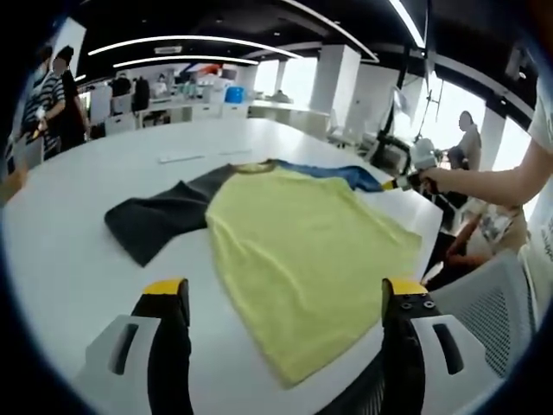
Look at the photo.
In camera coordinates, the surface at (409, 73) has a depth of 287.7 centimetres.
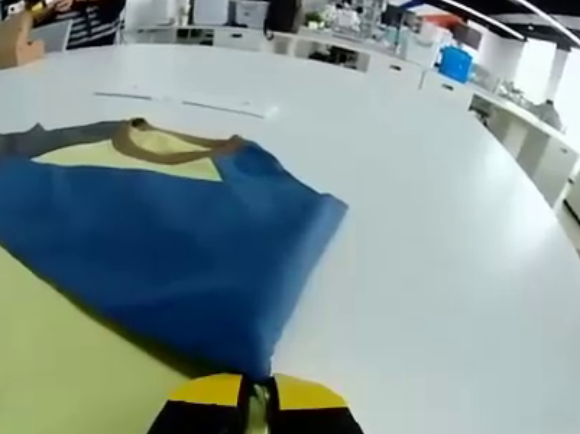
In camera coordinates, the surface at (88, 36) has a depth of 105.8 centimetres.
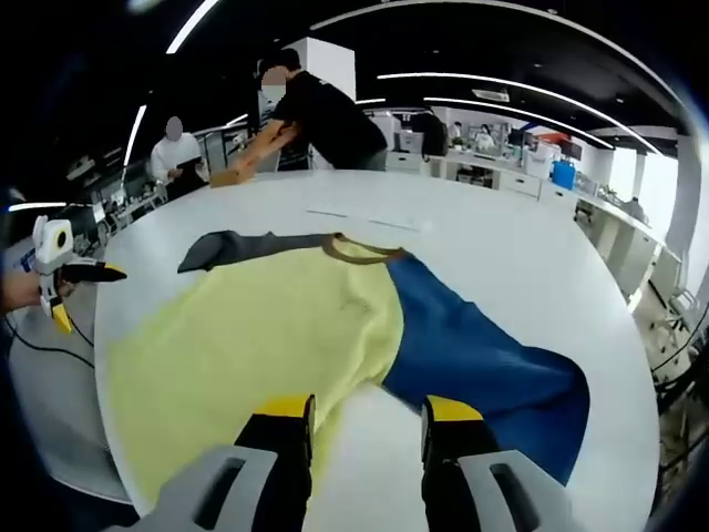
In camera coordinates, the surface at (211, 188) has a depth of 117.9 centimetres.
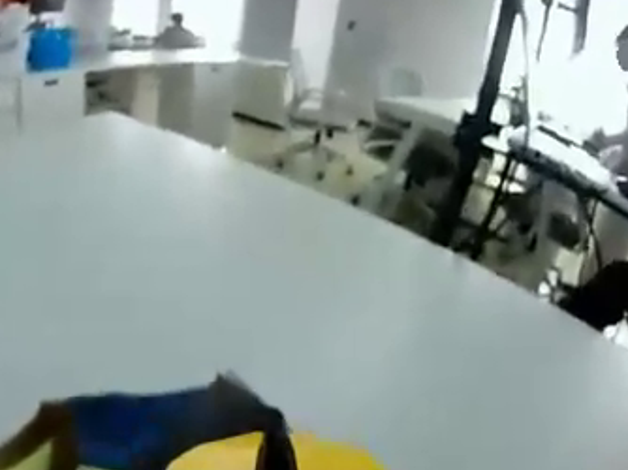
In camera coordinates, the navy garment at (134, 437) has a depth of 18.3 centimetres.
